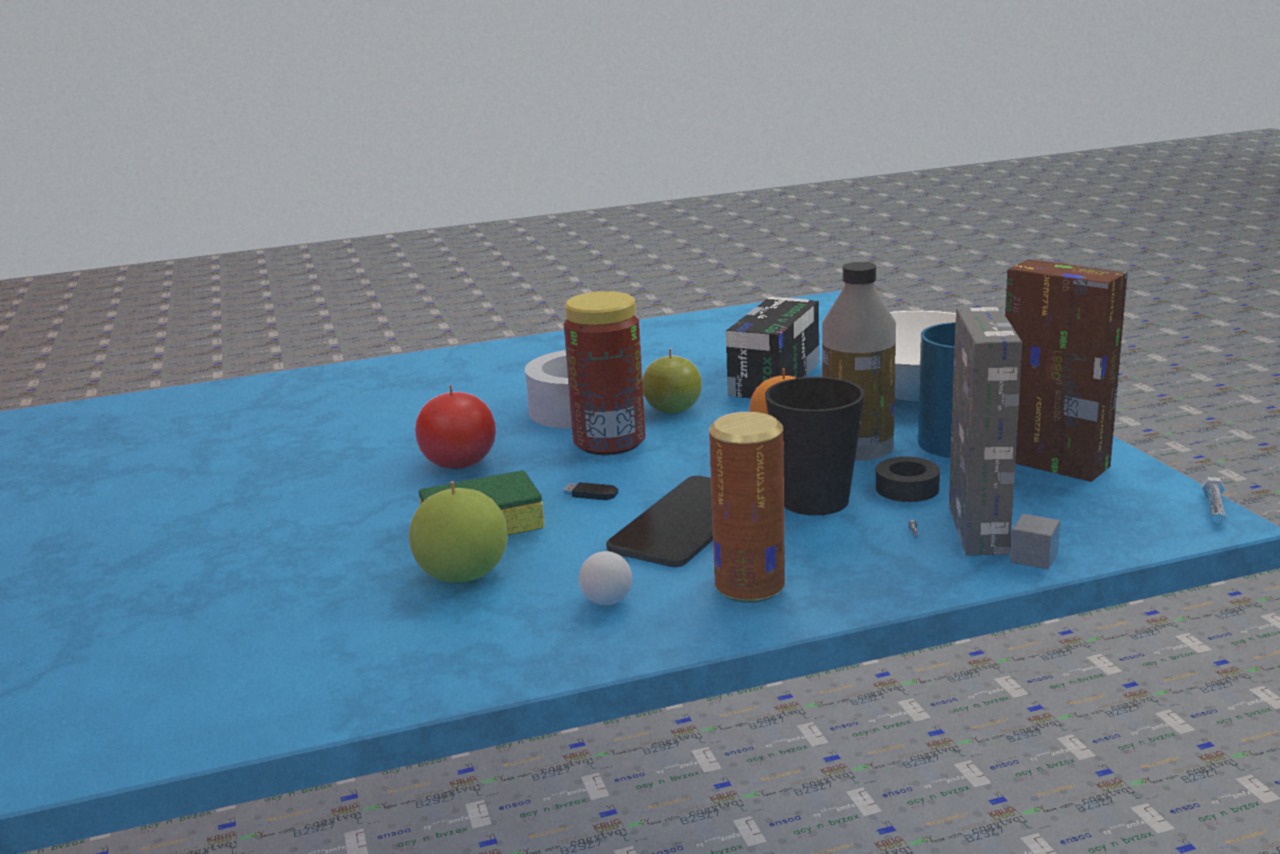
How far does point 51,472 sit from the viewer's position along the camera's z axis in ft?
4.15

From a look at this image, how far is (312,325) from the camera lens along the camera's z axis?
418.6 centimetres

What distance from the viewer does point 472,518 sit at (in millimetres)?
975

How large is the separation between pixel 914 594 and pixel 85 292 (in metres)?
4.45

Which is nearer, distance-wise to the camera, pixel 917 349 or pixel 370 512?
pixel 370 512

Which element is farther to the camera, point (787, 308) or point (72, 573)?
point (787, 308)

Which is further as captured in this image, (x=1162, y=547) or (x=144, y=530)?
(x=144, y=530)

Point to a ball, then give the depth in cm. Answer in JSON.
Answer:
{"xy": [605, 578], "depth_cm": 93.9}

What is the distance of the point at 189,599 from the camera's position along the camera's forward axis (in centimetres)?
100.6

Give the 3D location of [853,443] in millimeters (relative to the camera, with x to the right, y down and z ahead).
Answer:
(177, 14, 1067)

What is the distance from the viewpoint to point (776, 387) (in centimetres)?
109.7

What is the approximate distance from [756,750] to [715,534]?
1.09 meters

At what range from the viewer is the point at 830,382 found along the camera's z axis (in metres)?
1.10

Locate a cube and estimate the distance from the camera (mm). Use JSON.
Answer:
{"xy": [1035, 541], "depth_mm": 972}

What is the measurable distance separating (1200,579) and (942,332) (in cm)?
33.1

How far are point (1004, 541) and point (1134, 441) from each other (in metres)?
2.13

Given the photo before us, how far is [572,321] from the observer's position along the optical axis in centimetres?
119.0

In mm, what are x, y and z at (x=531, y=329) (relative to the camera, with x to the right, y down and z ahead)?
(-338, -303, 4014)

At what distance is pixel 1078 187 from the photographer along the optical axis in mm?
5491
